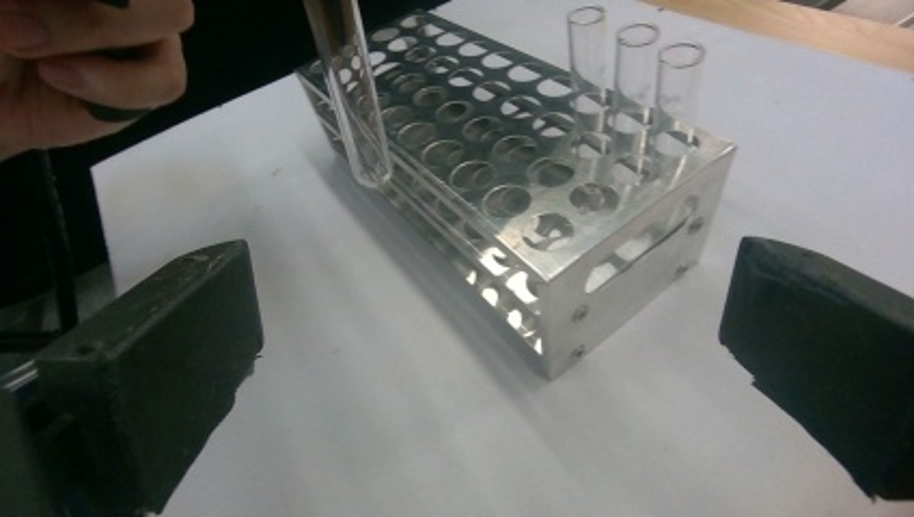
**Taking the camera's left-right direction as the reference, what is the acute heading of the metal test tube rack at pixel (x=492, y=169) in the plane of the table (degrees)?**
55

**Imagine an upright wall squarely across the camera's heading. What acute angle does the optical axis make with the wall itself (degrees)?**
42

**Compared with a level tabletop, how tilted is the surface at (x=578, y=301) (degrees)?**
88

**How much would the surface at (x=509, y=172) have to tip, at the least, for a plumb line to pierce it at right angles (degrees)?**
0

